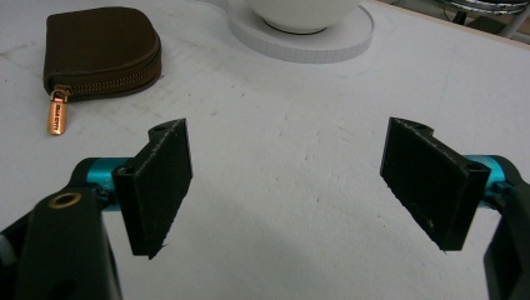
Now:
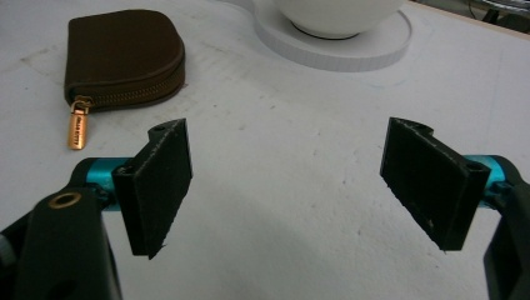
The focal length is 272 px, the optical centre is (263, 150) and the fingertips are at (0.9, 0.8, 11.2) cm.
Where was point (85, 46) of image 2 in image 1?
[64, 40]
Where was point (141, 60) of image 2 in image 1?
[119, 52]
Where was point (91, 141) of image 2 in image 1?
[70, 127]
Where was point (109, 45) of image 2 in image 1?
[87, 39]
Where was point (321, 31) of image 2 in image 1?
[291, 27]
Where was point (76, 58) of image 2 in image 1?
[55, 50]
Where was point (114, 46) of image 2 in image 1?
[92, 40]
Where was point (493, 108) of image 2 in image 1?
[444, 94]
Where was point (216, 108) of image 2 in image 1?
[191, 96]
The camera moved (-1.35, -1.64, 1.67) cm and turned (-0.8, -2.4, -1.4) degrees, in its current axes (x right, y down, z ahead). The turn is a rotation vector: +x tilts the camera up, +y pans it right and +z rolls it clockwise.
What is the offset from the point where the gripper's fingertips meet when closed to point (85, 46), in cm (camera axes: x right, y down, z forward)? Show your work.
Match in image 1: (64, 40)
Lens distortion: small
With the camera's turn undone = (64, 40) rotated by (0.8, 2.4, 1.4) degrees = (83, 34)
Disparity in y = 34 - 46 = -12 px
Pixels from centre = 34 - 150 = -116 px
Depth = (focal length * move down - pixels from centre * move ahead) / disparity = (272 * (-1.64) - (-116) * 1.67) / (-12) = (-446.08 - (-193.72)) / (-12) = -252.36 / (-12) = 21.0 cm
Right of the camera ≈ -13.9 cm
Down from the camera ≈ -8.1 cm
From the fingertips = (right, down, depth) - fingertips = (-13.9, -8.1, 21.0) - (0.9, 0.8, 11.2) = (-14.8, -8.9, 9.8) cm
Between the fingers? no
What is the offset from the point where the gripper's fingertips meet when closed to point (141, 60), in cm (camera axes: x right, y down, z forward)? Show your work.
Match in image 1: (119, 52)
Lens distortion: small
With the camera's turn undone = (119, 52) rotated by (0.8, 2.4, 1.4) degrees = (135, 46)
Disparity in y = 46 - 60 = -14 px
Pixels from centre = 46 - 150 = -104 px
Depth = (focal length * move down - pixels from centre * move ahead) / disparity = (272 * (-1.64) - (-104) * 1.67) / (-14) = (-446.08 - (-173.68)) / (-14) = -272.4 / (-14) = 19.5 cm
Right of the camera = (x - centre x) * depth / focal length = (141 - 263) * 19.5 / 272 = -8.7 cm
Down from the camera = (y - centre y) * depth / focal length = (60 - 150) * 19.5 / 272 = -6.5 cm
From the fingertips = (right, down, depth) - fingertips = (-8.7, -6.5, 19.5) - (0.9, 0.8, 11.2) = (-9.6, -7.3, 8.3) cm
Between the fingers? no
